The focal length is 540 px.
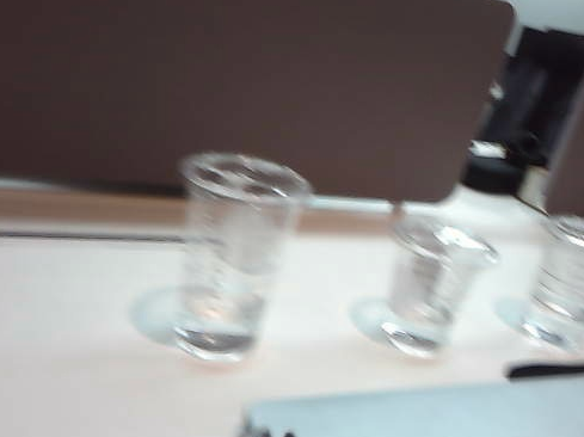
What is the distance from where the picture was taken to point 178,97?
68.4 centimetres

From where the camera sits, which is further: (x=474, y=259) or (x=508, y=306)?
(x=508, y=306)

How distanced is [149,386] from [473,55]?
63.0 centimetres

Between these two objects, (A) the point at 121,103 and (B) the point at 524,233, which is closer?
(A) the point at 121,103

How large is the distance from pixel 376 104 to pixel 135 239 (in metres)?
0.377

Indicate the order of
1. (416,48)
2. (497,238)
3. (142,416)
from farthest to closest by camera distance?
(497,238), (416,48), (142,416)

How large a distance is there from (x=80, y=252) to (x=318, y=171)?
352 mm

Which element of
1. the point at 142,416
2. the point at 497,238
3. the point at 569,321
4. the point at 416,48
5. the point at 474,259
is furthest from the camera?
the point at 497,238

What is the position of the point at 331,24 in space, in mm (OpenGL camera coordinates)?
(50, 245, -693)

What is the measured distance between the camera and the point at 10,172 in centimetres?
67.3

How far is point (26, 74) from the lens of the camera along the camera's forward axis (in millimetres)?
627

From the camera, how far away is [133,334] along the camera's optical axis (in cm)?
45.0

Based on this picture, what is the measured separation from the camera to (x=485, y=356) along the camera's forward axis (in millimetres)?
514

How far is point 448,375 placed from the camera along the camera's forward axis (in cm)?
47.2

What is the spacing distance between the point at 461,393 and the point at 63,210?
19.28 inches

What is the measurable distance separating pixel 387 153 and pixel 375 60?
142mm

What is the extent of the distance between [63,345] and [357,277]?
32.5 centimetres

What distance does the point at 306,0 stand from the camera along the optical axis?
0.671m

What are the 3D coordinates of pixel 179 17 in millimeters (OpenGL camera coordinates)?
(-127, 230, -641)

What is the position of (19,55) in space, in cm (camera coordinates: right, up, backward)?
(-29.3, 17.5, -61.6)

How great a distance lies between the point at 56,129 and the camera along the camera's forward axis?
0.663 metres

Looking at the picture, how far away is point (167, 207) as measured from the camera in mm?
731

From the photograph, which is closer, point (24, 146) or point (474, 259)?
point (474, 259)
